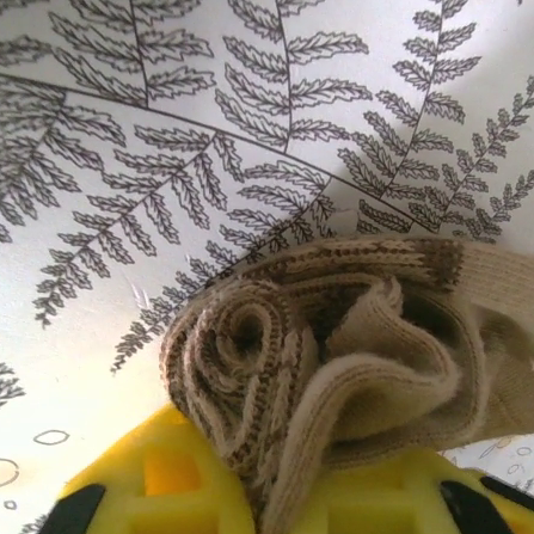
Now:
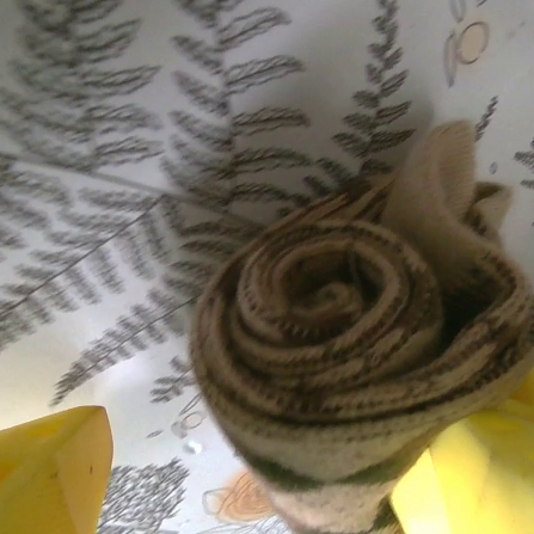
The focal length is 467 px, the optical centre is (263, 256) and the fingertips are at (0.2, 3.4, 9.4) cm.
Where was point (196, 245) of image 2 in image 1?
[253, 191]
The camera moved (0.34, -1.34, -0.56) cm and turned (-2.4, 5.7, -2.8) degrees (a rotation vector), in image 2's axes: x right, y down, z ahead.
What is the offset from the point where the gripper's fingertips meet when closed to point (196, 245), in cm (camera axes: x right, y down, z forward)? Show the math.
Match in image 1: (253, 191)
Lens distortion: small
Corrected for the turn = (253, 191) rotated by (2.4, -5.7, 2.8) degrees = (210, 169)
Parallax in y = 169 − 245 = -76 px
Pixels from centre = 169 − 256 = -87 px
Depth = (focal length × move down − pixels from centre × move ahead) ÷ parallax = (467 × (-1.34) − (-87) × (-0.56)) ÷ (-76) = (-625.78 − 48.72) ÷ (-76) = -674.5 ÷ (-76) = 8.9 cm
Right of the camera = (x − centre x) × depth ÷ focal length = (196 − 263) × 8.9 ÷ 467 = -1.3 cm
Down from the camera = (y − centre y) × depth ÷ focal length = (245 − 256) × 8.9 ÷ 467 = -0.2 cm
Offset = (right, down, depth) − fingertips = (-1.3, -0.2, 8.9) − (0.2, 3.4, 9.4) = (-1.5, -3.6, -0.5) cm
If I closed now, would that point be between the fingertips? no
